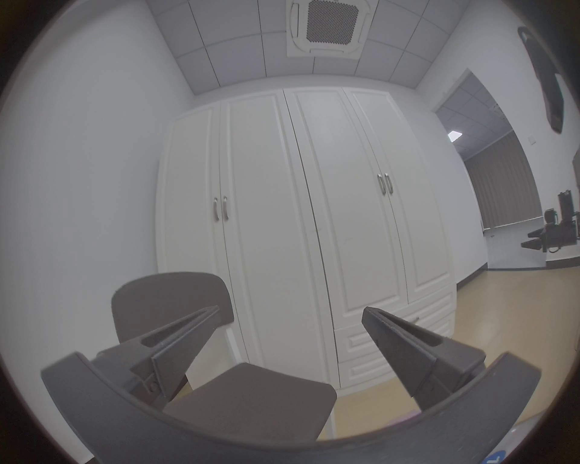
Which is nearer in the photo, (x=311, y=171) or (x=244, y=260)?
(x=244, y=260)

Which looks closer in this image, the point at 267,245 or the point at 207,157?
the point at 267,245

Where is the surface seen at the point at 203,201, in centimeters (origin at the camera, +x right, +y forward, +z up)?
(-40.7, 67.3, 14.8)

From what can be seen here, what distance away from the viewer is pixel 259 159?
0.700 meters

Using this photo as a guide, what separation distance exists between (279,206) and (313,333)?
1.867ft

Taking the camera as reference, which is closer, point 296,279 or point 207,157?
point 296,279

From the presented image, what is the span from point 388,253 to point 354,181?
14.70 inches

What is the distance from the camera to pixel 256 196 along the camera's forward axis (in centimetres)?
67.5

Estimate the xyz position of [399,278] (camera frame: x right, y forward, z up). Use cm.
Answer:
(52.2, 63.4, -21.9)

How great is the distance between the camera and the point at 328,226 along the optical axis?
26.05 inches

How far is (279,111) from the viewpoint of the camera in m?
0.742

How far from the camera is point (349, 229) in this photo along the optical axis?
2.171 ft

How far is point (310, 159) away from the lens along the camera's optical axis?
701 millimetres

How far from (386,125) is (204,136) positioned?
1.073 m

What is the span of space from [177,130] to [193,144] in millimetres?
229

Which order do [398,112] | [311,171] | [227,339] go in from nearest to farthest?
[227,339] → [311,171] → [398,112]

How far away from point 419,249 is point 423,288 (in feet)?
0.672

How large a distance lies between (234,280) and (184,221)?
370mm

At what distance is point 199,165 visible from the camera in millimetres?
698

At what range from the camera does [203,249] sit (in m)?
0.645

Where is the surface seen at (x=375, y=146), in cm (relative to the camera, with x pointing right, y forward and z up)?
(46.5, 71.8, 46.7)

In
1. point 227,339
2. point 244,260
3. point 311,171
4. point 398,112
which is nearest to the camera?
point 227,339

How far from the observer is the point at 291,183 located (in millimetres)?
685
